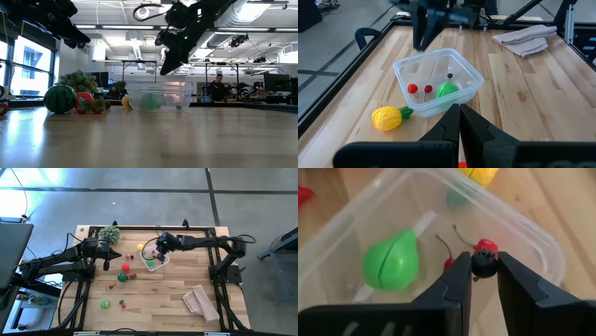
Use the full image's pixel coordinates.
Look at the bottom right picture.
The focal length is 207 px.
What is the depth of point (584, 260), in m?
0.236
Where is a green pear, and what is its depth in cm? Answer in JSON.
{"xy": [391, 262], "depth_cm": 18.4}
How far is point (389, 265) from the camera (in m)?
0.183
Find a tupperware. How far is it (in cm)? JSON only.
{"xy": [538, 248], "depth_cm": 23.9}
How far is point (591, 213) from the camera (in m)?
0.257
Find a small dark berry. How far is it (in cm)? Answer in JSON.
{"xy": [483, 264], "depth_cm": 9.7}
